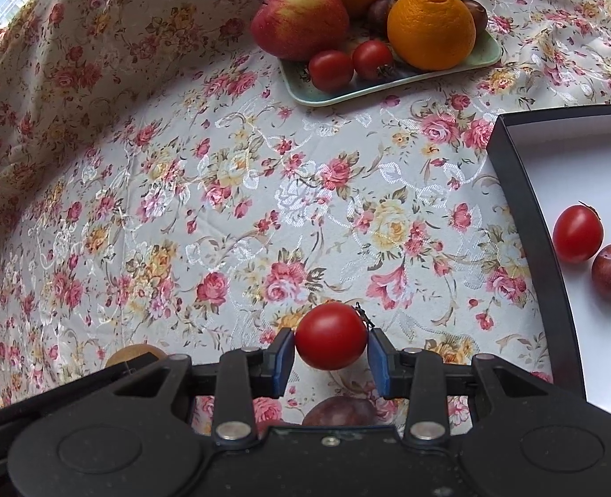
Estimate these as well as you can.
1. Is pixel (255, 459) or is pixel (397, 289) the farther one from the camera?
pixel (397, 289)
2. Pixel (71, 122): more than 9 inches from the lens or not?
yes
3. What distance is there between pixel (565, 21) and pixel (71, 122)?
21.6 inches
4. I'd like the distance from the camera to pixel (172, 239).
9.3 inches
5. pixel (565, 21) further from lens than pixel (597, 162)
yes
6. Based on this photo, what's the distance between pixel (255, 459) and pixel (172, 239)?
8.4 inches
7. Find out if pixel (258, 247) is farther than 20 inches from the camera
no
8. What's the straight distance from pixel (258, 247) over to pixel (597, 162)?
10.1 inches
